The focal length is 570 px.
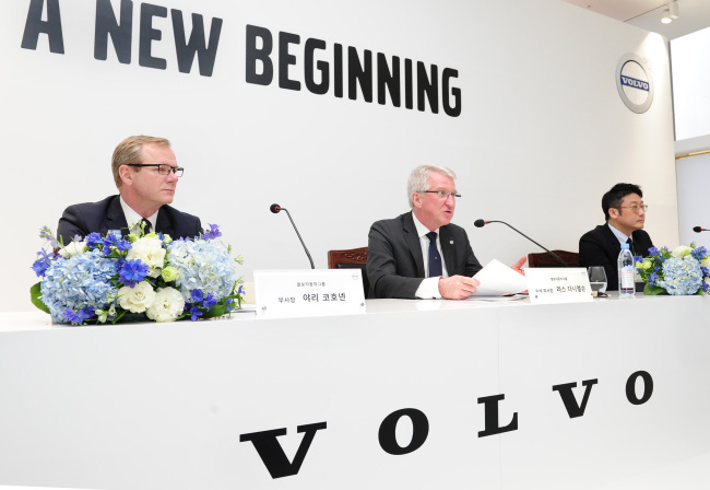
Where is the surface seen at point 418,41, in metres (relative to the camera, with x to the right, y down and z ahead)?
(0.46, -1.47, 4.12)

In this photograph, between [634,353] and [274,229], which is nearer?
[634,353]

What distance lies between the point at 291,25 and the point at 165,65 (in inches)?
33.7

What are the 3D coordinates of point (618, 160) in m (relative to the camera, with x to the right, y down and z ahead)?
(2.40, -0.77, 5.20)

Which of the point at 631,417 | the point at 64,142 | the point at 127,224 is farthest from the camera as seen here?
the point at 64,142

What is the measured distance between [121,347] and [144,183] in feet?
4.41

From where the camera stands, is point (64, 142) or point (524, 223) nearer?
point (64, 142)

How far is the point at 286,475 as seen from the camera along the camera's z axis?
44.3 inches

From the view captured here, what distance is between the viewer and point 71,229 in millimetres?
1968

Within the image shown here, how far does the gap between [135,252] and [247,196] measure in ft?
7.80

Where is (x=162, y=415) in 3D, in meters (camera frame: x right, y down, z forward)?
(-0.34, 0.30, 1.02)

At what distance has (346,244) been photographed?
3781 mm

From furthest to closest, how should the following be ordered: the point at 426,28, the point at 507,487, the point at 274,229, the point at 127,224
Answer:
1. the point at 426,28
2. the point at 274,229
3. the point at 127,224
4. the point at 507,487

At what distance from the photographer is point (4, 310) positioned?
2764mm

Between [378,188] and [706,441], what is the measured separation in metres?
2.45

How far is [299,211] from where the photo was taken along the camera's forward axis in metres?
3.59

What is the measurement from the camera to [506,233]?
14.6 ft

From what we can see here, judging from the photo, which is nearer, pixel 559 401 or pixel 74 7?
pixel 559 401

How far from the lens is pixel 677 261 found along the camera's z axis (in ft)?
6.84

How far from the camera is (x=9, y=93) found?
2.80 m

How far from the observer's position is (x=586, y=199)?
195 inches

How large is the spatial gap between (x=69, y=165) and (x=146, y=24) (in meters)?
0.88

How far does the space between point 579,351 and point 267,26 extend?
9.00ft
